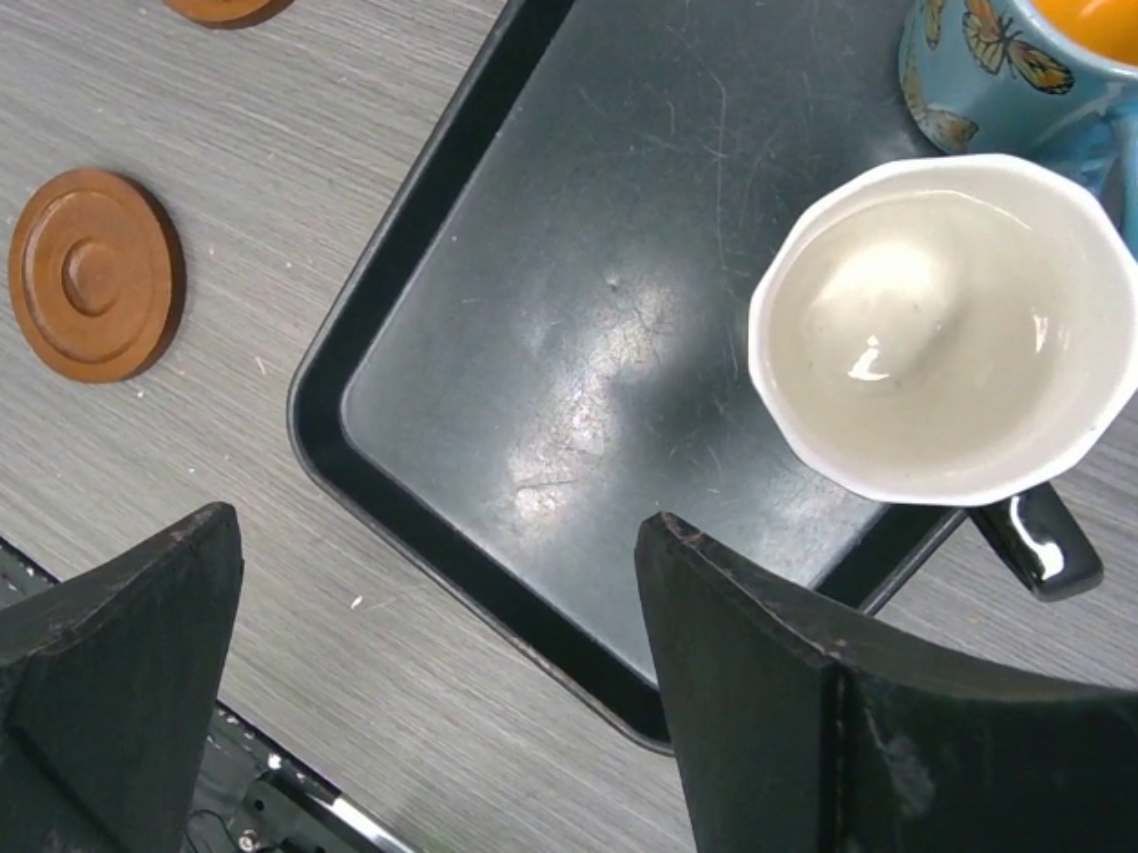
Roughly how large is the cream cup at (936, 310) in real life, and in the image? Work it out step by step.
Real size ≈ 8.4 cm
Edges: (855, 177), (1042, 483)
Size in the image = √((1042 - 855)² + (483 - 177)²) = 359 px
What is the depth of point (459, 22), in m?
0.33
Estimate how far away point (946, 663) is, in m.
0.08
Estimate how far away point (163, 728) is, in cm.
11.0
